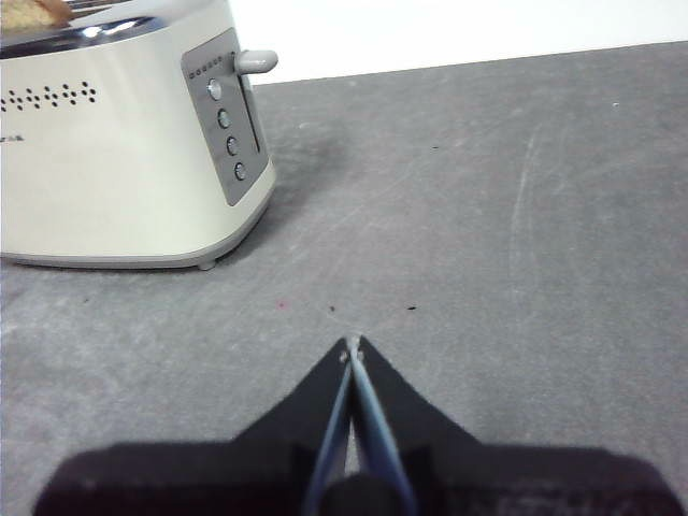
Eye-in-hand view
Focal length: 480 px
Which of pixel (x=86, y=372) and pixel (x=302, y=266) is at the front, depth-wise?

Pixel (x=86, y=372).

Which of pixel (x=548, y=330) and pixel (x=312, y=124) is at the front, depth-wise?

Pixel (x=548, y=330).

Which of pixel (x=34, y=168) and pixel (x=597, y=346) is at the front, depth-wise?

Pixel (x=597, y=346).

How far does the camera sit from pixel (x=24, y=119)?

0.309 m.

